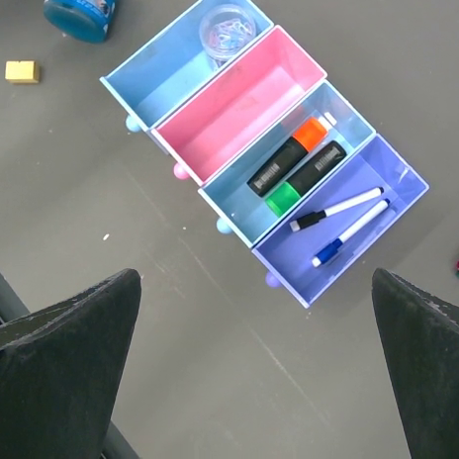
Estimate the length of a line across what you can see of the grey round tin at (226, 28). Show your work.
True span ~ 6.0 cm
Endpoints: (204, 49), (246, 11)
Span in pixels = sqrt((246 - 204)**2 + (49 - 11)**2) = 57 px
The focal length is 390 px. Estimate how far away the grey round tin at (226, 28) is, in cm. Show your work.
Distance from the camera = focal length * true span / span in pixels = 390 * 6.0 / 57 = 41.1 cm
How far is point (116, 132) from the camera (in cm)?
45.0
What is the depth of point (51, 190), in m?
0.444
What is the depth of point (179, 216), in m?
0.441
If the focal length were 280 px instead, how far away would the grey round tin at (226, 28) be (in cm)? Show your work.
Distance from the camera = focal length * true span / span in pixels = 280 * 6.0 / 57 = 29.5 cm
